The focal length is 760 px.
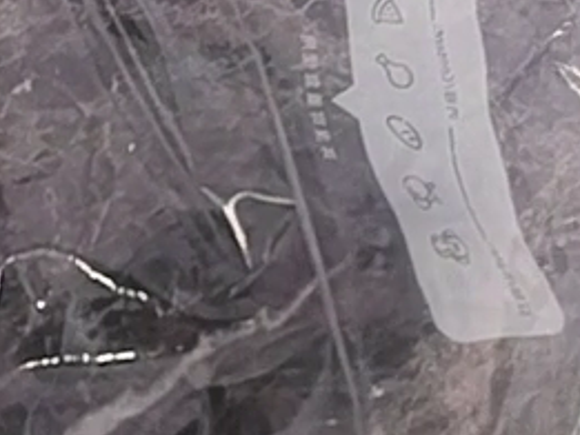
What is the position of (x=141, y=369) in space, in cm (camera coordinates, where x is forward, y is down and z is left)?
(13.2, 2.7, 2.7)

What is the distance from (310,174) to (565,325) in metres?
0.074

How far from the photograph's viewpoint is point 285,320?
14.5cm

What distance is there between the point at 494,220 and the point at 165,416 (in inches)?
3.34

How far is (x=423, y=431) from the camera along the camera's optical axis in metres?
0.154

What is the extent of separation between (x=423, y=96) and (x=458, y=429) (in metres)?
0.073

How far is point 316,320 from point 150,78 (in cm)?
5.6

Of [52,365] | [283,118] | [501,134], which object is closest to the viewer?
[52,365]

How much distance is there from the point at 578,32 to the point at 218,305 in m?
0.122

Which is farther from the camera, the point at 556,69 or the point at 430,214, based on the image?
the point at 556,69

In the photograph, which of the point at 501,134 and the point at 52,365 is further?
the point at 501,134

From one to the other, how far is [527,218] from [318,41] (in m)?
0.064

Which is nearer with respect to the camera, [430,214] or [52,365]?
[52,365]

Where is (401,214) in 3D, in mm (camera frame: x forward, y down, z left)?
(158, -1, -23)

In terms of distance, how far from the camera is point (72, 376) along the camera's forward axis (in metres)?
0.127

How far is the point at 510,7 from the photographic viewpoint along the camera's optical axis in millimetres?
180

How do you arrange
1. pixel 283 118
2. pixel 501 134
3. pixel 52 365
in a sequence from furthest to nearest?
pixel 501 134
pixel 283 118
pixel 52 365

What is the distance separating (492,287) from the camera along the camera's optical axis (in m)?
0.166

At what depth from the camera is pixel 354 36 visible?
0.160 m

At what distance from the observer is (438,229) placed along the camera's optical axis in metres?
0.162

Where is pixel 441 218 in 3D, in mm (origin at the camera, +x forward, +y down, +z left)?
(162, 0, -33)

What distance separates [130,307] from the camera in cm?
13.3

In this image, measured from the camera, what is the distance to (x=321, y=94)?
0.154 m
